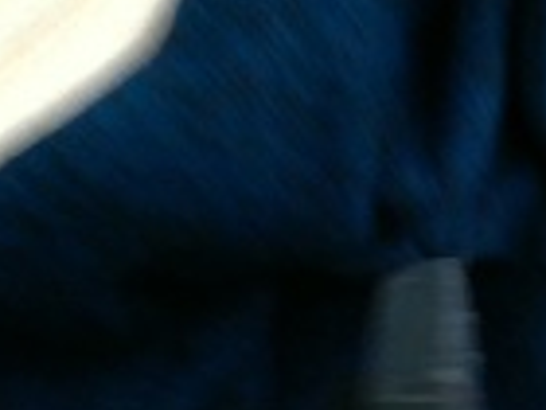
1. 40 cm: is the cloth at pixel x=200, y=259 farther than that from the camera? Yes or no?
No.
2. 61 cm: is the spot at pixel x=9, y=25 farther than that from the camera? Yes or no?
No.
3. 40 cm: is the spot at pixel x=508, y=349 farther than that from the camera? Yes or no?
No.
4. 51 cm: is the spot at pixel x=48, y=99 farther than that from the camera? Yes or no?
No.
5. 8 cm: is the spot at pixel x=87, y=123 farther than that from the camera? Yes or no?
Yes.
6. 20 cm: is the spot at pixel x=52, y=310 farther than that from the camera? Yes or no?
No.
